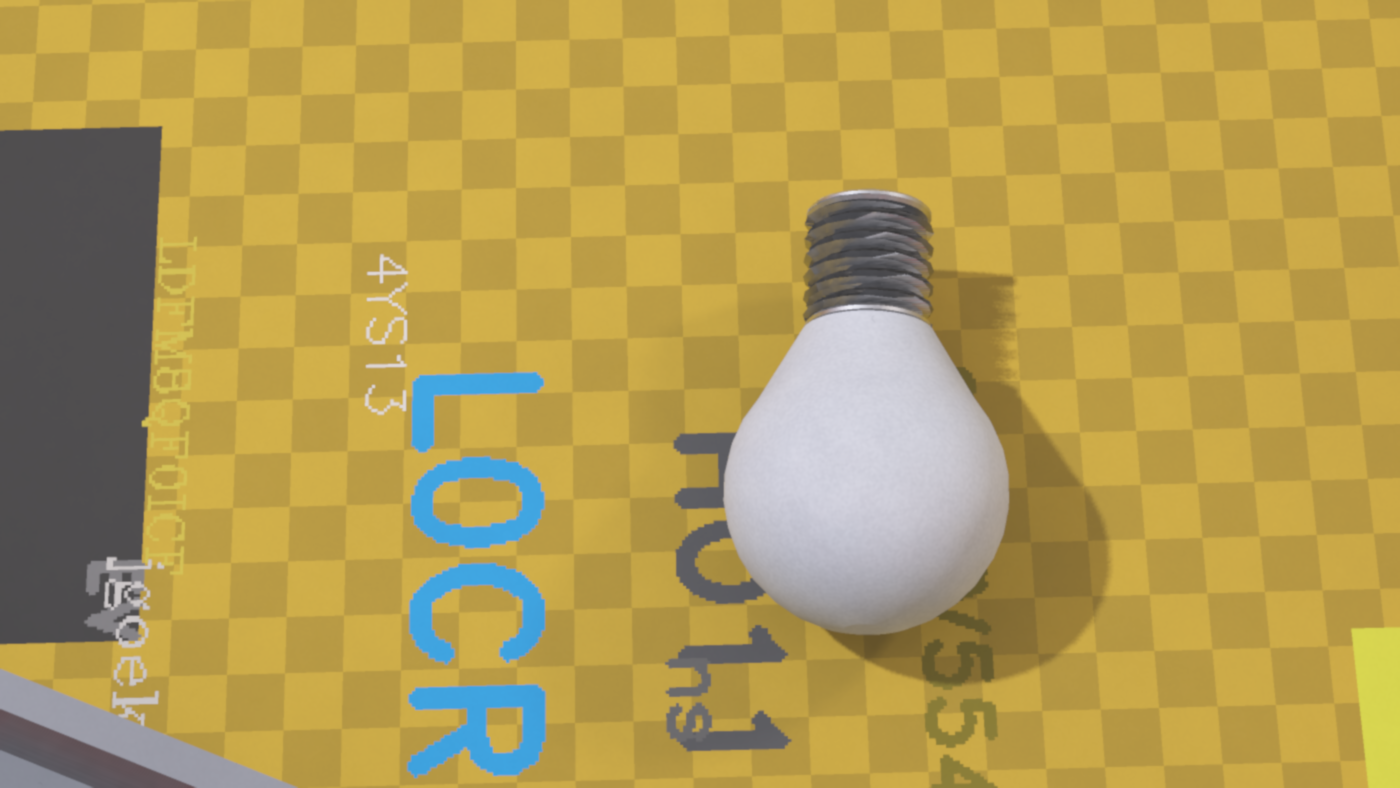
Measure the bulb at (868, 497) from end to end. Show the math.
Physical span ≈ 7.1 cm
Endpoints: (806, 291), (907, 628)
Apparent span = √((907 - 806)² + (628 - 291)²) = 352 px
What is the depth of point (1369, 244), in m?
0.555
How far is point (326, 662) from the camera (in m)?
0.528
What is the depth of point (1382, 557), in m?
0.533
